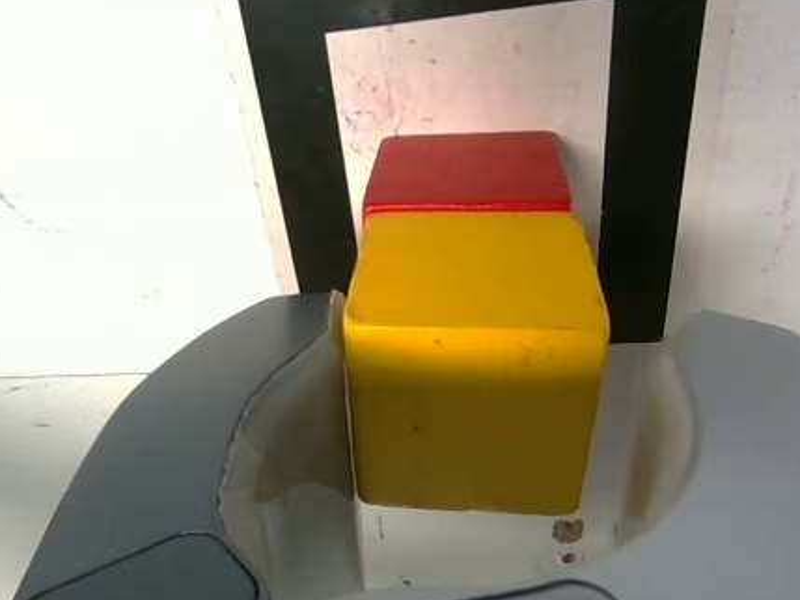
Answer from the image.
When the red cube located at (468, 172) and the yellow cube located at (476, 369) are compared by distance to the camera, the closer is the yellow cube.
The true width of the yellow cube located at (476, 369) is 3.7cm.
distance from the red cube located at (468, 172) to the yellow cube located at (476, 369) is roughly 5.9cm
Measured end to end, the yellow cube located at (476, 369) is approximately 5.3cm.
